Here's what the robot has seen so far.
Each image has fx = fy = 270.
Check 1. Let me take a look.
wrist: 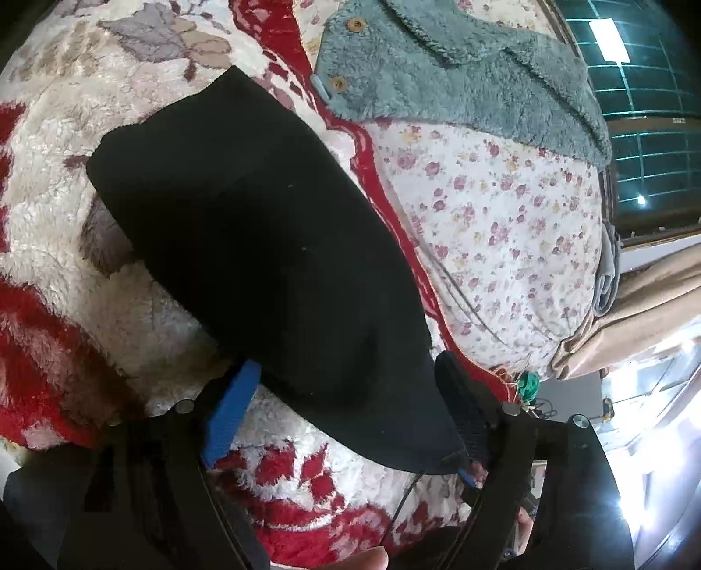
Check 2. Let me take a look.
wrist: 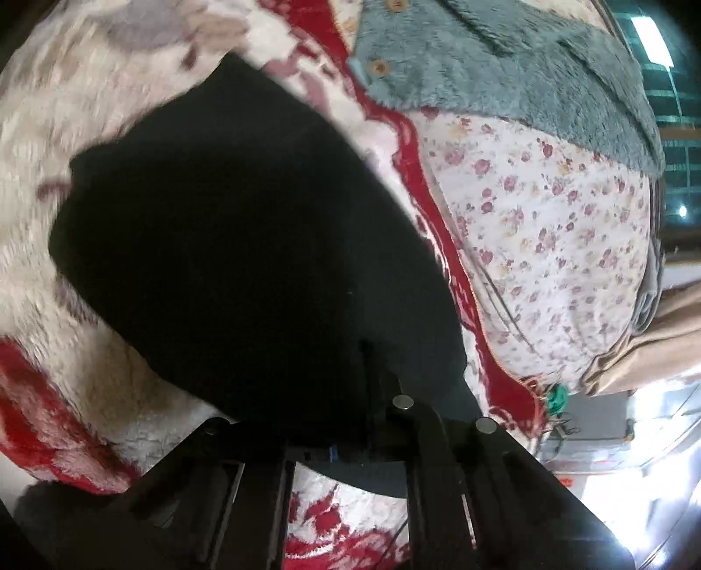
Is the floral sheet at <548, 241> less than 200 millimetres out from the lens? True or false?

False

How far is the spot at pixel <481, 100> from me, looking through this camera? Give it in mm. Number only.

269

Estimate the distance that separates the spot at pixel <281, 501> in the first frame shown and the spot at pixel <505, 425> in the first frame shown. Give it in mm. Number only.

133

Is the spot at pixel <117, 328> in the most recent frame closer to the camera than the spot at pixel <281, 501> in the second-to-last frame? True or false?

True

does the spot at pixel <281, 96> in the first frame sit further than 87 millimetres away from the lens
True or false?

True

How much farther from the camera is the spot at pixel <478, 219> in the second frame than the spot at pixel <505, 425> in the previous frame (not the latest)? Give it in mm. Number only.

334

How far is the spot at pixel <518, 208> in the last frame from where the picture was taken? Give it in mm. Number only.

383

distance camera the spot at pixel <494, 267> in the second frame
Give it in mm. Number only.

442

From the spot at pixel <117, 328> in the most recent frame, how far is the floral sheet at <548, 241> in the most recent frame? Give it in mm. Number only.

606

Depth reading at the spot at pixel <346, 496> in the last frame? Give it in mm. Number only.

145

